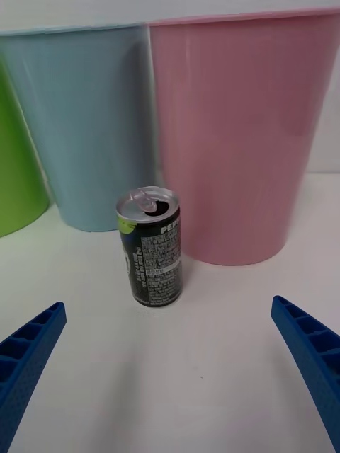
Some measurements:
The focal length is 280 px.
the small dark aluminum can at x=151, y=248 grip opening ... 4.8 cm
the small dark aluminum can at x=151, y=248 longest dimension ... 11.2 cm
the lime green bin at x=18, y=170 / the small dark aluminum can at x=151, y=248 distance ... 25.0 cm
